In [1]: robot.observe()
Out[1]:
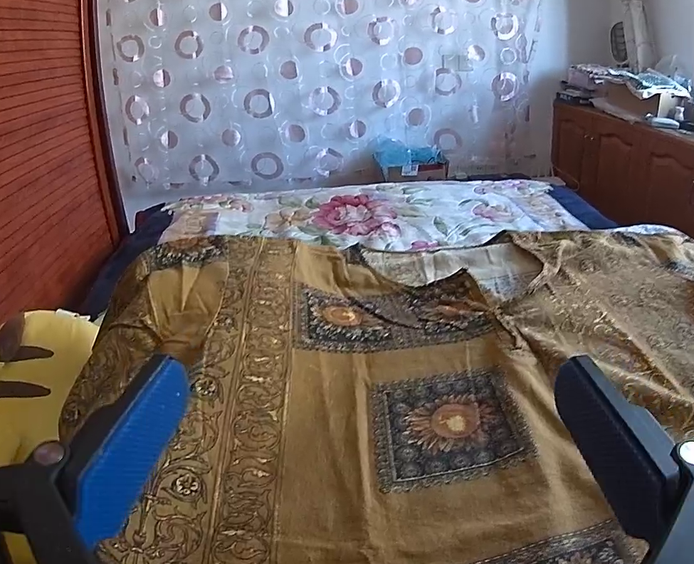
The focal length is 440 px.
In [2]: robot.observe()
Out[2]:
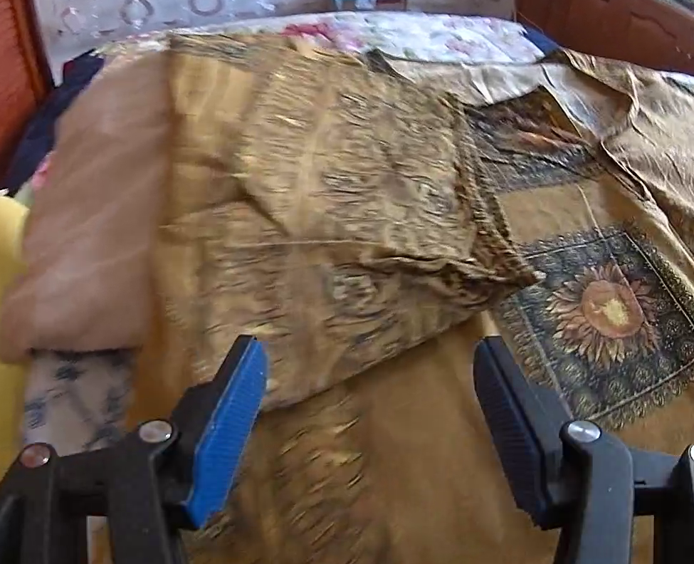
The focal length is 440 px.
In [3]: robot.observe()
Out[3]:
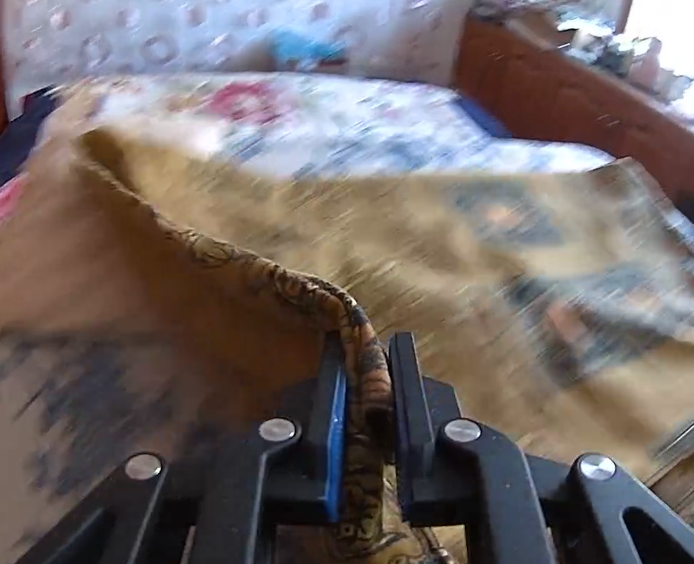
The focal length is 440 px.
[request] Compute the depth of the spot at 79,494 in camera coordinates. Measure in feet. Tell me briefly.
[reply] The depth is 0.5 feet.
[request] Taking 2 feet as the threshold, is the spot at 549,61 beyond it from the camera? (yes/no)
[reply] yes
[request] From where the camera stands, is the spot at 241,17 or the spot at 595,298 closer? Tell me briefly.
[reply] It looks like the spot at 595,298 is nearer.
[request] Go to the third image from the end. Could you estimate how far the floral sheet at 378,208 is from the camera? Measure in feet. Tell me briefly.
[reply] It's 4.3 feet away.
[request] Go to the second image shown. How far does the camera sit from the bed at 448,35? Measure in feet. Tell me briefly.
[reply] 3.6 feet, roughly.
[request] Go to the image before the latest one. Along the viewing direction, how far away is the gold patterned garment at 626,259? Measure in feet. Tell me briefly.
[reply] The camera is 0.6 feet from the gold patterned garment at 626,259.
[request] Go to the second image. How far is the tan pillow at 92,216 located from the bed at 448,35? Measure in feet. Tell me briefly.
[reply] Straight line: 4.0 feet.
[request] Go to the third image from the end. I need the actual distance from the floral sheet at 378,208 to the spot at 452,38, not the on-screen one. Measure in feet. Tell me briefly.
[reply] They're about 3.8 feet apart.
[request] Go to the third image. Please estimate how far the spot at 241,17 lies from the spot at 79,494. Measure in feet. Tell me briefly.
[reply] They're about 6.6 feet apart.
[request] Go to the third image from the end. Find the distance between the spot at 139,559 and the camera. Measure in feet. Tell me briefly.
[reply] The spot at 139,559 sits about 0.6 feet away.
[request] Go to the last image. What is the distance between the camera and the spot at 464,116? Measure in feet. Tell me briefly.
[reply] Close to 4.3 feet.
